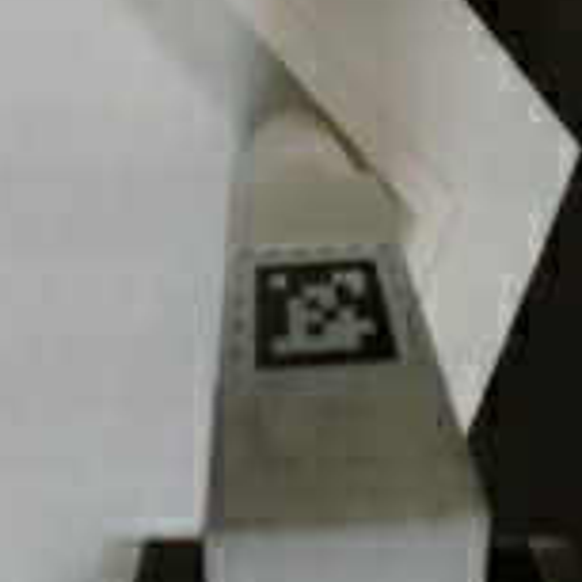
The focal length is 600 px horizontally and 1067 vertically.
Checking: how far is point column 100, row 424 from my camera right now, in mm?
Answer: 169 millimetres
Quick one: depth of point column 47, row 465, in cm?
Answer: 17.0 centimetres
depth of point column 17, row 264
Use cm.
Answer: 16.1 centimetres
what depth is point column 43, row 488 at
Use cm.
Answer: 17.1 centimetres
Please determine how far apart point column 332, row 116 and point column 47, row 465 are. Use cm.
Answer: 10.0 centimetres
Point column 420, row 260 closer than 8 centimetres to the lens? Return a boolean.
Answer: False
